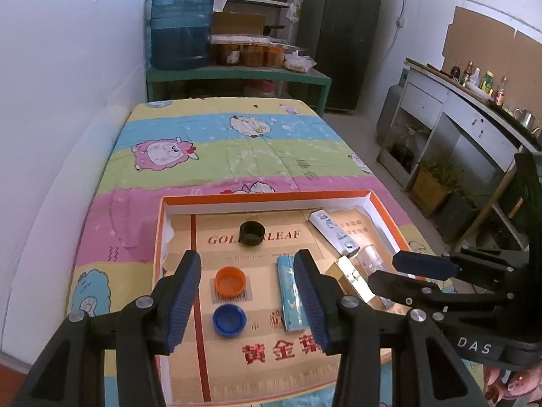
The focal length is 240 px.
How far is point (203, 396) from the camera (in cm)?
14.6
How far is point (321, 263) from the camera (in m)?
0.26
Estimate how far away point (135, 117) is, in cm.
51.6
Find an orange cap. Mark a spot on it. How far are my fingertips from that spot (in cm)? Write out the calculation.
Where the fingertips would meet: pixel (248, 255), depth ~ 13.1 cm
Orange cap: pixel (231, 281), depth ~ 22.7 cm
Ahead = object depth - fingertip depth = 22.7 - 13.1 = 9.6 cm
Right of the fingertips ~ -1.7 cm
Down from the fingertips ~ 5.3 cm
Total distance = sqrt(ahead**2 + right**2 + down**2) = sqrt(9.6**2 + (-1.7)**2 + 5.3**2) = 11.1 cm
